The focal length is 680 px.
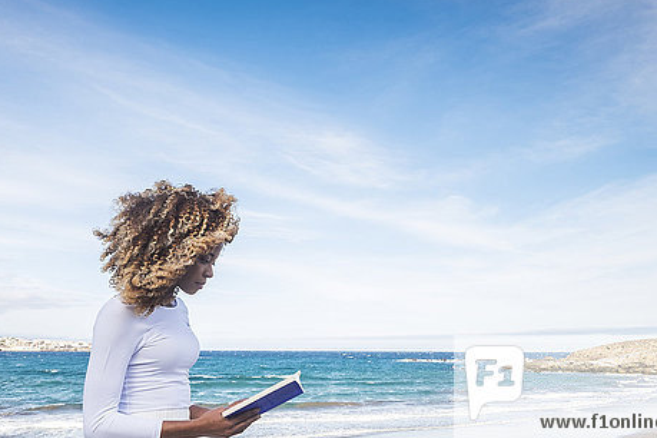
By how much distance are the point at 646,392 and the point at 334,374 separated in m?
20.5

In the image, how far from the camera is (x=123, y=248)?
170cm

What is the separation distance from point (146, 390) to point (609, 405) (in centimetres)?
1921

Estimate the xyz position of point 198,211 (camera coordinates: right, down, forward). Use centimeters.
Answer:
(-33, -2, 175)

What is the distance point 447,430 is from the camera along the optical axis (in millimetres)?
14081

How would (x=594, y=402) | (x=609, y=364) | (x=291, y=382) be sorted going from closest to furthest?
(x=291, y=382), (x=594, y=402), (x=609, y=364)

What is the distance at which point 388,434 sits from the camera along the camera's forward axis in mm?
13808

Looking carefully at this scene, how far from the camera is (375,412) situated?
62.4 ft

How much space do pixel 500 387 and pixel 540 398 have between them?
6.26ft

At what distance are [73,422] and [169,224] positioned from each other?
15.7 meters

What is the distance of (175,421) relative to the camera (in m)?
1.62

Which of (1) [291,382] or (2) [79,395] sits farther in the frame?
(2) [79,395]

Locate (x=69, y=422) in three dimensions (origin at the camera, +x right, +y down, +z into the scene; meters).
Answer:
(-5.91, 4.67, 15.79)

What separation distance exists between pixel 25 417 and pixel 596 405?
1525 cm

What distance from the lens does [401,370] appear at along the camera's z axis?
46.2m

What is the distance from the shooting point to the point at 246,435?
43.4ft

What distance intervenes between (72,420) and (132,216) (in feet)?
53.8

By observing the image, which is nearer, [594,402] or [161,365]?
[161,365]

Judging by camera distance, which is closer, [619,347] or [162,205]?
[162,205]

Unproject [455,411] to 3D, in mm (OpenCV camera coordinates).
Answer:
(3417, 5170, 17975)

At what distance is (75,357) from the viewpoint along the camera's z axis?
63.8m

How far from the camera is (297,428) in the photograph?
1452cm

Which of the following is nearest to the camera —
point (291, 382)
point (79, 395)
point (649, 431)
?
point (291, 382)
